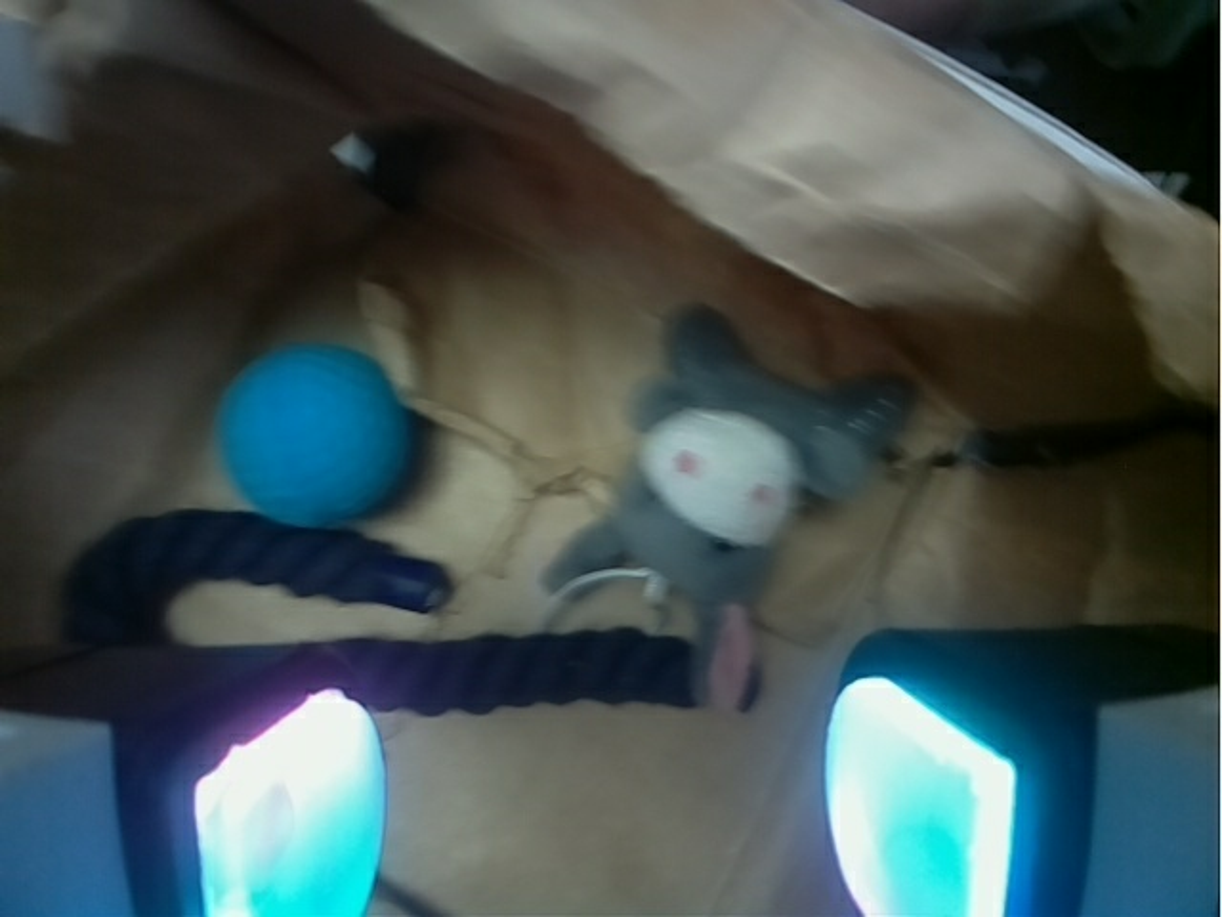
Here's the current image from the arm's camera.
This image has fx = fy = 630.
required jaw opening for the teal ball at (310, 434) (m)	0.04
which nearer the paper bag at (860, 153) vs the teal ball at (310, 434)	paper bag
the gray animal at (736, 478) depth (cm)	12
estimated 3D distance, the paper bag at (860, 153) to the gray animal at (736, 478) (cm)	6
